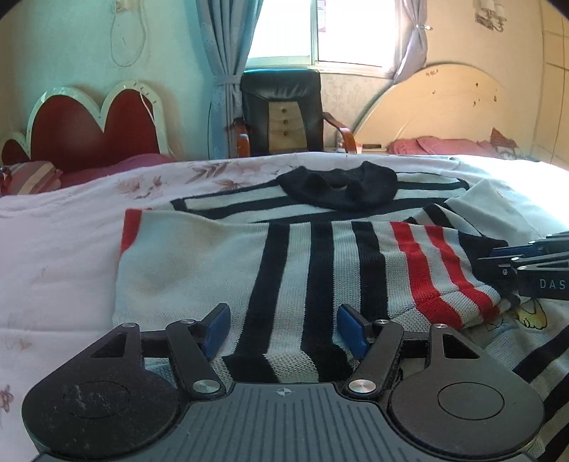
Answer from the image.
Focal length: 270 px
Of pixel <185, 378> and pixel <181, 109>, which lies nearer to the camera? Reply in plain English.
Pixel <185, 378> sits closer.
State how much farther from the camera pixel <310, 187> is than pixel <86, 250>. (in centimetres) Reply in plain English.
About 7.5 centimeters.
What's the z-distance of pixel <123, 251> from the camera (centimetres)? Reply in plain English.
It's about 20.0 centimeters away.
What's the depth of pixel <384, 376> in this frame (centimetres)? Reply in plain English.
About 6.6 centimeters from the camera.
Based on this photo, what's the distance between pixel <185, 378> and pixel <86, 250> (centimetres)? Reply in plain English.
It comes to 23.3 centimeters.
